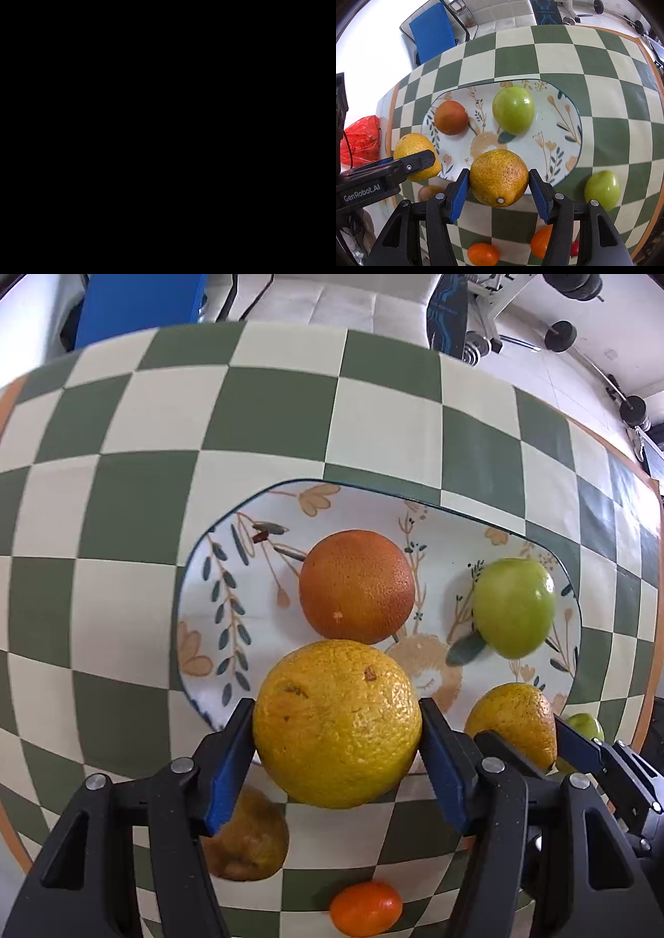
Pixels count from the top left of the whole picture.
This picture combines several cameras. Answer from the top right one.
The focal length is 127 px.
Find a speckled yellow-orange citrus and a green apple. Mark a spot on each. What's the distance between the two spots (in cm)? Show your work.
Speckled yellow-orange citrus: pixel (499, 178), depth ~ 9.2 cm
Green apple: pixel (513, 109), depth ~ 13.6 cm
Gap in the image plane ~ 6.4 cm
Depth gap = 13.6 - 9.2 = 4.4 cm
Total distance = sqrt(gap in the image plane**2 + depth gap**2) = sqrt(6.4**2 + 4.4**2) = 7.8 cm
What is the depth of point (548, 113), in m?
0.163
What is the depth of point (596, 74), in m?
0.145
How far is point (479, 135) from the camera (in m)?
0.199
